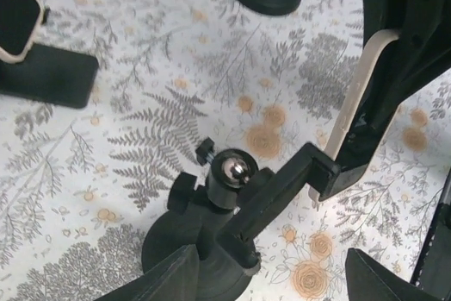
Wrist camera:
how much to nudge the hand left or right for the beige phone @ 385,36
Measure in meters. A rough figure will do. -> right: 0.07 meters
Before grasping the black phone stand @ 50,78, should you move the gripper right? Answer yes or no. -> no
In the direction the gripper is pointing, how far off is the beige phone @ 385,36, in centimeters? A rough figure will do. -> 16 centimeters
